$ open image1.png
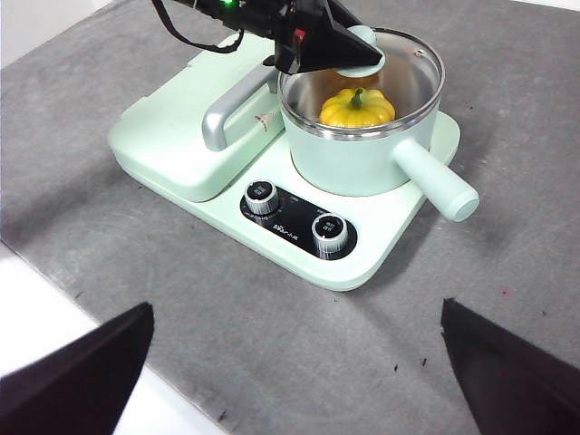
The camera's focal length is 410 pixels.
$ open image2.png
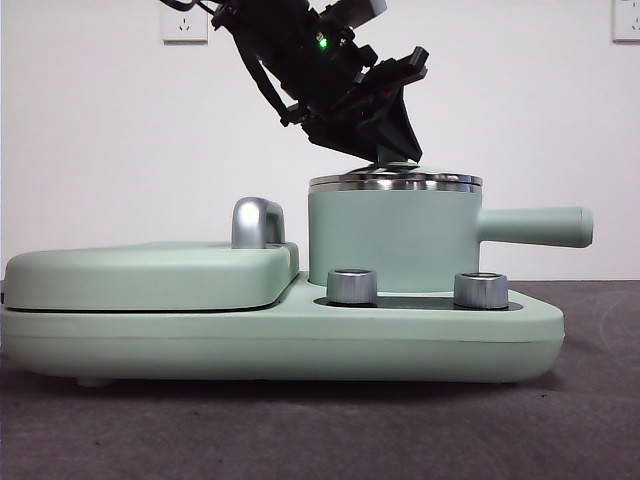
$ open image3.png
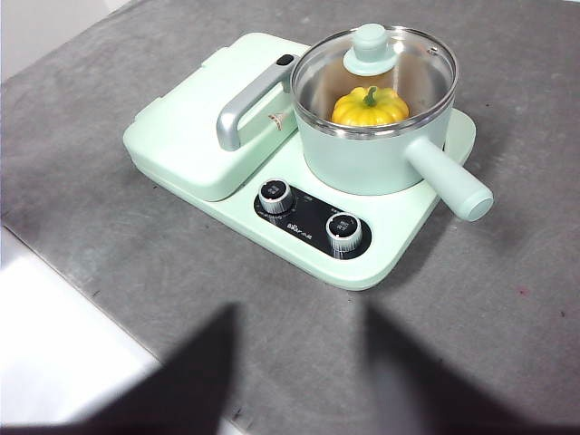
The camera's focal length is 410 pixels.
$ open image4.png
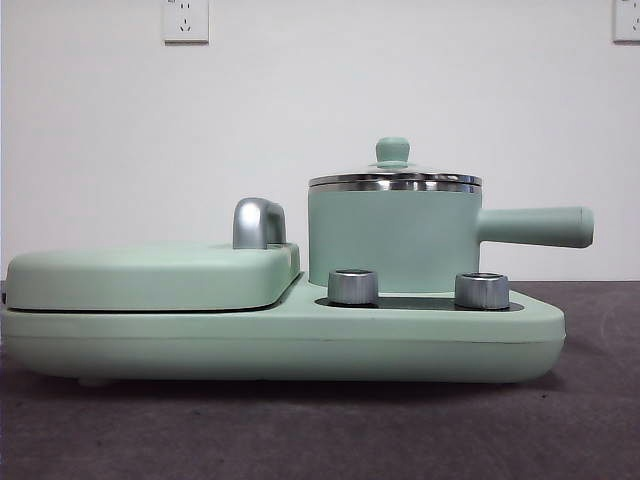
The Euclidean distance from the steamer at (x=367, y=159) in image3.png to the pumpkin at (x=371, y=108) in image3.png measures 7.4 cm.
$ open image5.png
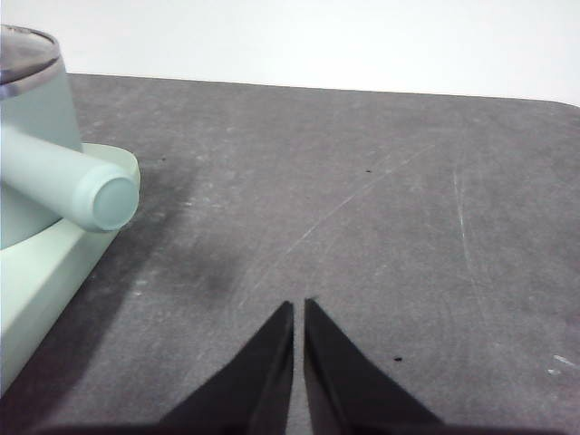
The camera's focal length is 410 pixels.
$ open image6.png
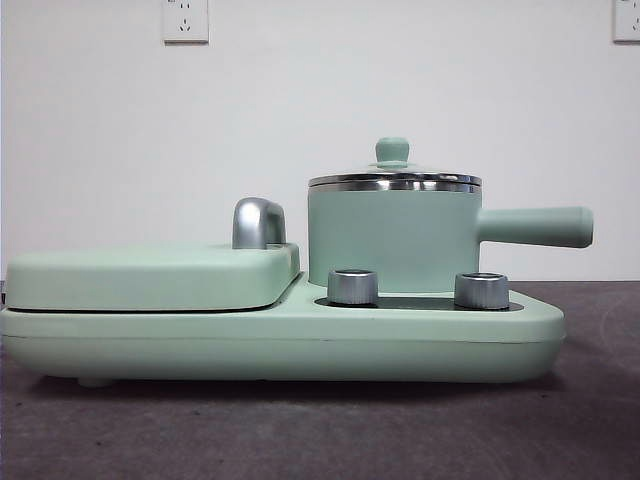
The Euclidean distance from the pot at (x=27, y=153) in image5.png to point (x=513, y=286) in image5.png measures 32.2 cm.
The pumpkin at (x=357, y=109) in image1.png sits 42.1 cm from the camera.
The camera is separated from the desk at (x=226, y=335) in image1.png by 40.4 cm.
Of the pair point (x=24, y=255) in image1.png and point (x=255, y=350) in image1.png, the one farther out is point (x=24, y=255) in image1.png.
